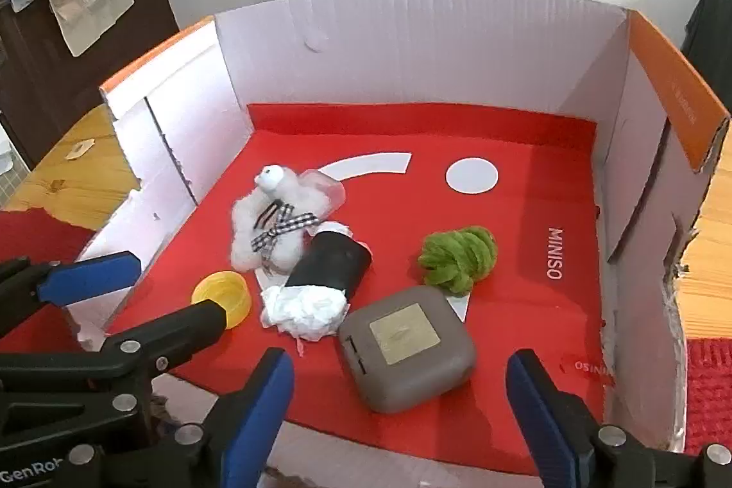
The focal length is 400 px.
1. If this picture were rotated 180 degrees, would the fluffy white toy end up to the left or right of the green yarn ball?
right
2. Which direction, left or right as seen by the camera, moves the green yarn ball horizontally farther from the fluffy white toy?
right
